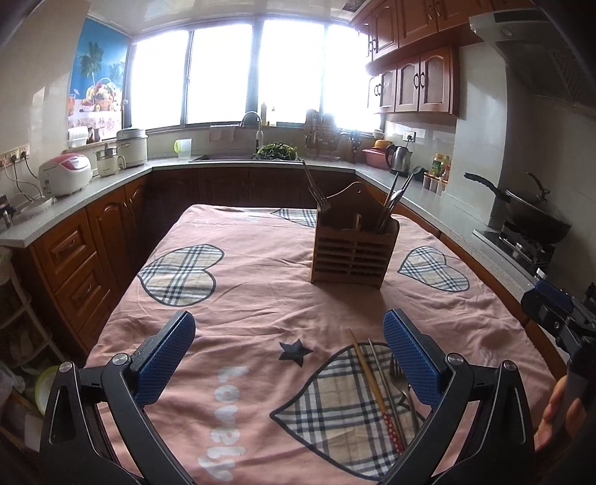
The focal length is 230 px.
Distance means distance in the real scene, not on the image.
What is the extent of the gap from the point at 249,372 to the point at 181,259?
0.304 metres

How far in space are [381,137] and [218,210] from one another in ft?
6.301

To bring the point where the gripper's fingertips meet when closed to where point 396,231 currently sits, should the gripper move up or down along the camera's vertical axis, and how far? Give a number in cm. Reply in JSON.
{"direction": "up", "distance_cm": 5.7}

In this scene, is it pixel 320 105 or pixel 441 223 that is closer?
pixel 441 223

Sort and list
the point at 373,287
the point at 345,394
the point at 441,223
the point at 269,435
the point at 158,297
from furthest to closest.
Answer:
the point at 441,223 → the point at 373,287 → the point at 158,297 → the point at 345,394 → the point at 269,435

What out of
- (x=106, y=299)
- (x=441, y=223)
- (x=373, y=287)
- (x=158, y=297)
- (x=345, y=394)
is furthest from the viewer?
(x=106, y=299)

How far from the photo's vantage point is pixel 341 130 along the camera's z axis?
5.726ft

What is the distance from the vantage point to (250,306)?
1.176ft

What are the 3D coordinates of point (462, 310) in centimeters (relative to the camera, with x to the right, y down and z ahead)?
(35.1, 13.1, 34.6)

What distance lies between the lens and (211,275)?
418 millimetres

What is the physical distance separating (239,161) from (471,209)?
1.357m

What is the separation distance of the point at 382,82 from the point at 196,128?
163.8 centimetres

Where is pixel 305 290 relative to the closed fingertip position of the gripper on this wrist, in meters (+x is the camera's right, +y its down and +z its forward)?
(0.034, 0.046, 0.278)

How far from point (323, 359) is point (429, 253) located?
45.4 cm

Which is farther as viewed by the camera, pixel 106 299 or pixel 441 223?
pixel 106 299

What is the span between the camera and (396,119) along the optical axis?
1.690 m

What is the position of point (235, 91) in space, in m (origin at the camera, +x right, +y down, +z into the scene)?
(-0.481, -1.455, 1.794)

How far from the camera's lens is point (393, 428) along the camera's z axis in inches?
7.03

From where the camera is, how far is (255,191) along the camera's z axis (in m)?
1.508

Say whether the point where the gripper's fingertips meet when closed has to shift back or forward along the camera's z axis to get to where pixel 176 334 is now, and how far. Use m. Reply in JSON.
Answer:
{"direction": "back", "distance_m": 0.042}

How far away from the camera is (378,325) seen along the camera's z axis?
13.03 inches

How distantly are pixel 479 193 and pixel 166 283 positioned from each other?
1.173 metres

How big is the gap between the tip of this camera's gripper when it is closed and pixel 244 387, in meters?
0.175

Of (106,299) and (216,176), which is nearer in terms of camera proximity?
(106,299)

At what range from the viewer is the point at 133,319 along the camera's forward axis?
28.7cm

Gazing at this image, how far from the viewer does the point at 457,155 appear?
852 millimetres

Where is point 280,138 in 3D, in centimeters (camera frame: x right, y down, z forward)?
(-5.6, -91.4, 183.7)
